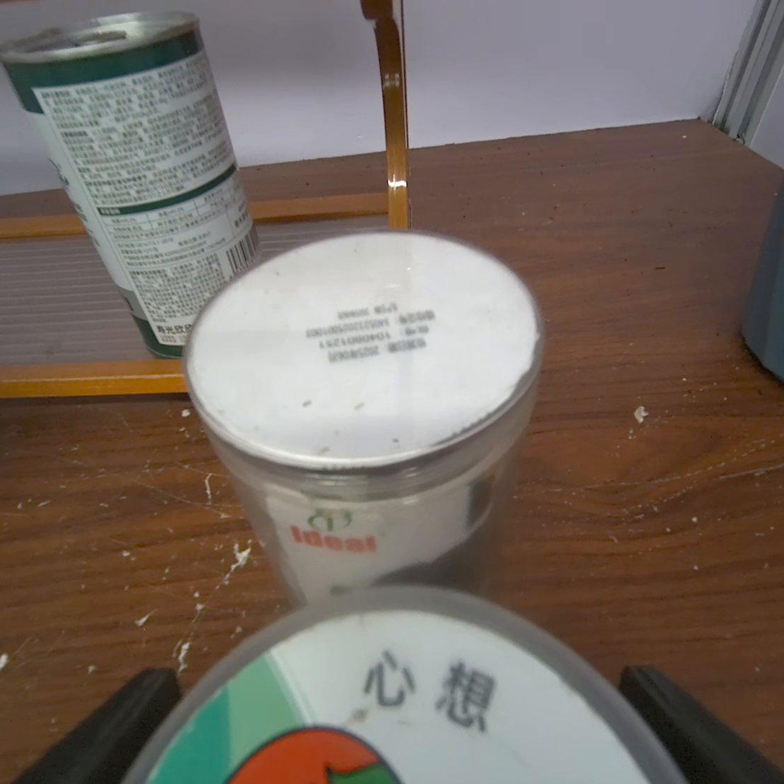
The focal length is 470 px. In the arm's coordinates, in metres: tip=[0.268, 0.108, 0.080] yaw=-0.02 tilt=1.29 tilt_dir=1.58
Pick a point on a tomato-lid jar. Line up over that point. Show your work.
Tomato-lid jar: pixel (413, 749)
Going straight down, the gripper lands at: (380, 698)
Offset right in the image ≈ 0.007 m
Offset up in the image ≈ -0.015 m
Image right, in the arm's axes = (cos(yaw), sin(yaw)) = (cos(-0.02), sin(-0.02)) = (1.000, -0.020)
Image up, in the arm's axes = (-sin(yaw), cos(yaw)) = (0.020, 1.000)
Move = offset right × image right + offset up × image up = 0.007 × (1.000, -0.020) + (-0.015) × (0.020, 1.000) = (0.007, -0.015) m
Target = tip + move = (0.268, 0.108) + (0.007, -0.015) = (0.275, 0.093) m
Length of the move = √(0.007² + (-0.015)²) = 0.017 m
Lined up already (within 0.02 m)? 0.017 < 0.02, so yes
